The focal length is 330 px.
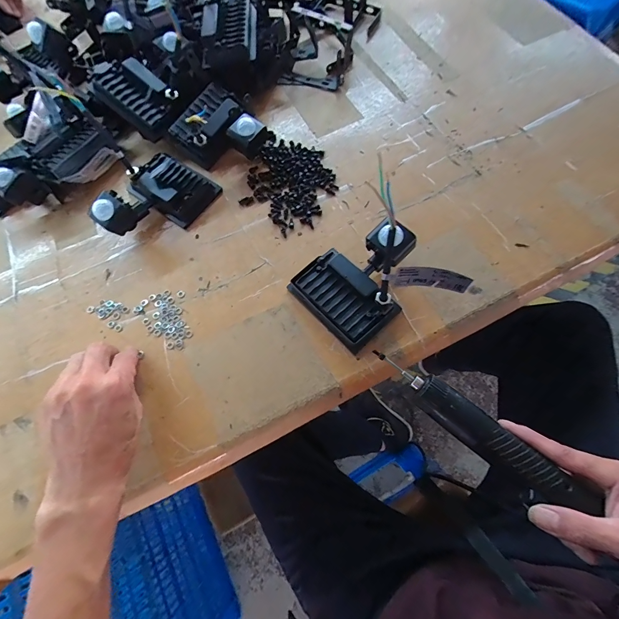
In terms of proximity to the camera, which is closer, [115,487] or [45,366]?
[115,487]

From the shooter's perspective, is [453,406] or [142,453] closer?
[453,406]

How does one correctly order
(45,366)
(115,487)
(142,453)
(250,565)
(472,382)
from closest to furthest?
(115,487) < (142,453) < (45,366) < (250,565) < (472,382)

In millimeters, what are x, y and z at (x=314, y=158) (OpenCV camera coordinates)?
(7, -200, 439)

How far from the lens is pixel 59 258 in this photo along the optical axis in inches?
16.32

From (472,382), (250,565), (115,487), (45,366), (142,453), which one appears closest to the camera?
(115,487)

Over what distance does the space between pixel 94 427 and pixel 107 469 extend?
3.6 centimetres

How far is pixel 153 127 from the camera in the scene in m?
0.436

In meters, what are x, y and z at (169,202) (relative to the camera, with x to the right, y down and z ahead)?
(-0.171, -0.130, 0.403)

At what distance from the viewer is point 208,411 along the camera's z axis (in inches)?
13.35

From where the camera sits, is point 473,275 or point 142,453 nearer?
point 142,453

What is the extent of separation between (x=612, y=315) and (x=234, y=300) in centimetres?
145.7

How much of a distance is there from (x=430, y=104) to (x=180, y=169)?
14.00 inches

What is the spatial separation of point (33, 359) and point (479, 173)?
0.580m

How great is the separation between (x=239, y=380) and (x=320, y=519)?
264 mm

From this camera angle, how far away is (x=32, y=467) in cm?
33.1

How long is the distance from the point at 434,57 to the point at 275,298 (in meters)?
0.448

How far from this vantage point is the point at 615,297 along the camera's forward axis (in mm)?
1227

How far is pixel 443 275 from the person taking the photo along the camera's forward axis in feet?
1.001

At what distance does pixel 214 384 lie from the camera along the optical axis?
349 millimetres

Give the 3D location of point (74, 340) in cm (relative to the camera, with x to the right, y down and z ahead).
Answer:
(-26.8, 3.6, 37.7)

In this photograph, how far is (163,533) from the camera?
783 millimetres

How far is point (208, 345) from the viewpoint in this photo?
1.198 ft
